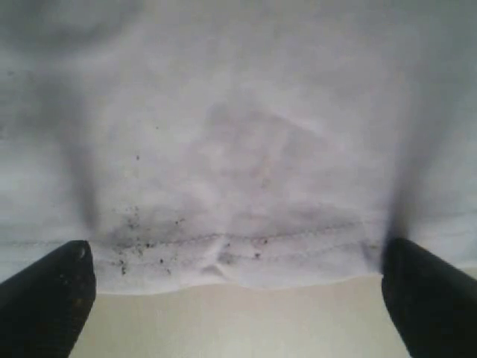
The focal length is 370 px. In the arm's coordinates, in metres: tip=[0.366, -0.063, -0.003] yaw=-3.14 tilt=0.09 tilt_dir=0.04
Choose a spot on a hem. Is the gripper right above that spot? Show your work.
Hem: at (238, 253)
Going straight down, the gripper lands at: (243, 252)
Error right in the picture ~ -0.001 m
Error up in the picture ~ -0.001 m
Picture right, in the arm's axes = (cos(yaw), sin(yaw)) = (cos(-3.14), sin(-3.14)) = (-1.000, -0.002)
Picture up, in the arm's axes = (-sin(yaw), cos(yaw)) = (0.002, -1.000)
Move = error right * picture right + error up * picture up = -0.001 * (-1.000, -0.002) + (-0.001) * (0.002, -1.000) = (0.001, 0.001) m
New position = tip + move = (0.366, -0.063) + (0.001, 0.001) = (0.367, -0.062) m
Length of the move = sqrt(0.001**2 + 0.001**2) = 0.001 m
Lined up (within 0.02 m)? 0.001 < 0.02, so yes
